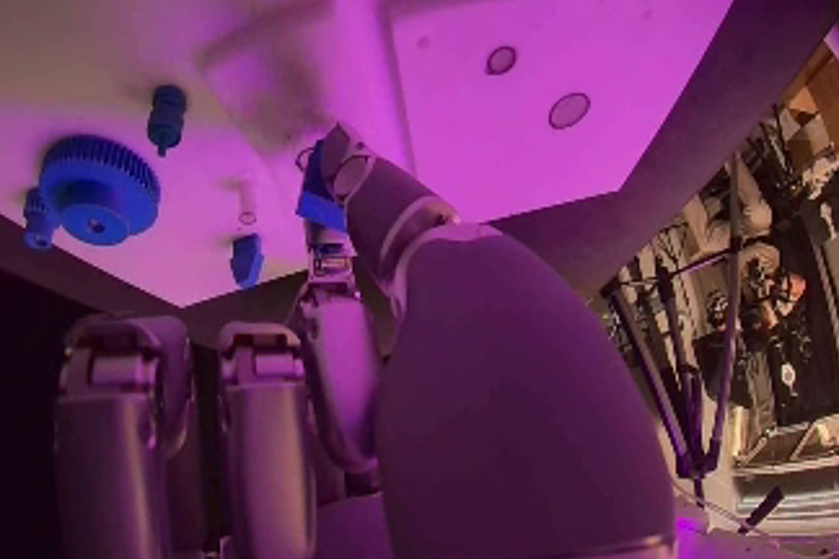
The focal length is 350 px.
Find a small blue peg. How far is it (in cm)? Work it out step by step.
Location: (167, 115)
Edge pixels: (160, 153), (172, 87)
Apparent size = √((172 − 160)² + (153 − 87)²) = 67 px
Physical size ≈ 2.2 cm
Distance from the camera = focal length × physical size ÷ apparent size = 350 × 2.2 ÷ 67 = 11.5 cm
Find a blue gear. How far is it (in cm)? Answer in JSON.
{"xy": [97, 187], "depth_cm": 11.8}
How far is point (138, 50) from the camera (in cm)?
9.1
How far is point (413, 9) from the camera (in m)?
0.101
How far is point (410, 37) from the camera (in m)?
0.107
